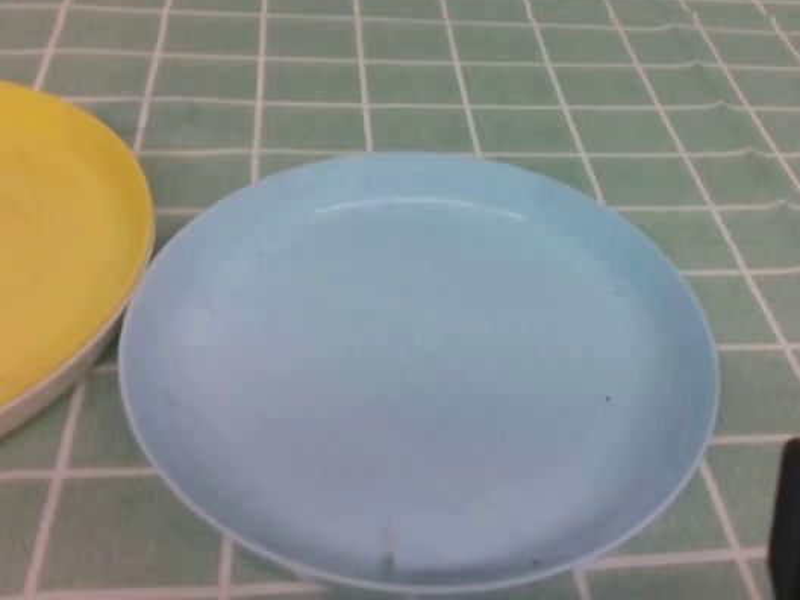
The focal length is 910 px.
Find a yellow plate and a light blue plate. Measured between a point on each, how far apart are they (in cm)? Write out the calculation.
Yellow plate: pixel (76, 197), depth ~ 33.7 cm
Light blue plate: pixel (418, 373), depth ~ 30.2 cm
Offset in the image plane ~ 14.0 cm
Depth offset = 33.7 - 30.2 = 3.5 cm
Distance = sqrt(offset in the image plane**2 + depth offset**2) = sqrt(14.0**2 + 3.5**2) = 14.4 cm
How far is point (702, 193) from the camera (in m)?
0.397
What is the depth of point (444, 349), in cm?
31.1
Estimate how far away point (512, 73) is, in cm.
44.5
